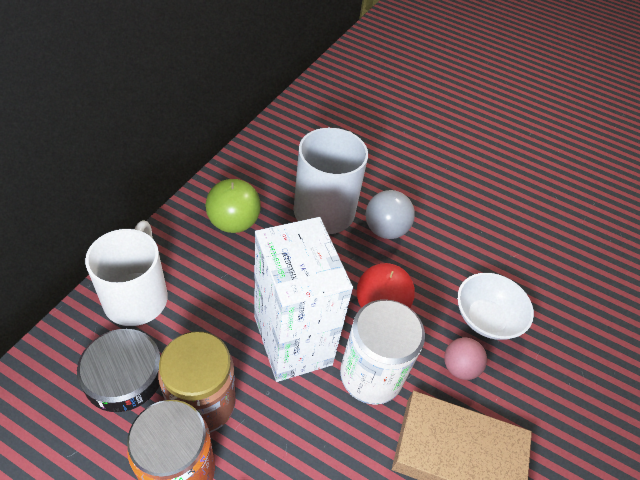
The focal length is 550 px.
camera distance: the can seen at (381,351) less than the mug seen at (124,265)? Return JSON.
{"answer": true}
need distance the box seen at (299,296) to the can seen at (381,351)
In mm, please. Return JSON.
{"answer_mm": 105}
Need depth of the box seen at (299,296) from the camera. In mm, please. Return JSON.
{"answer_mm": 504}
